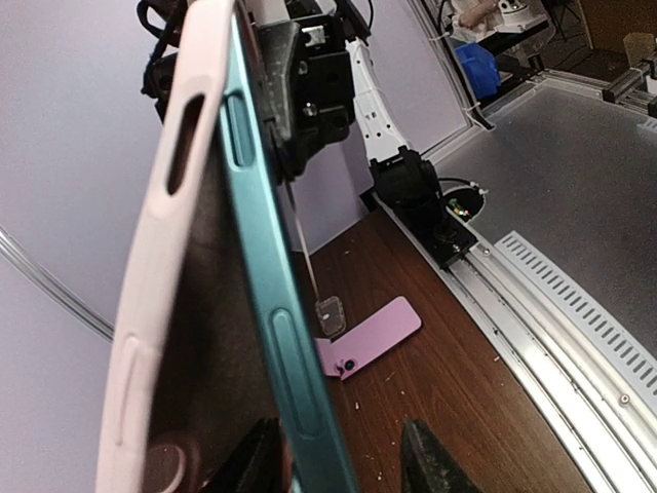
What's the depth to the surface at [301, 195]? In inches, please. 28
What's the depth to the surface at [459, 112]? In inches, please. 27
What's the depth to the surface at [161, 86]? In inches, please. 6
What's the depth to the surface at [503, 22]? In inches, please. 37
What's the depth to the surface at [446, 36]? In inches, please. 22
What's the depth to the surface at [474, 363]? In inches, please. 14
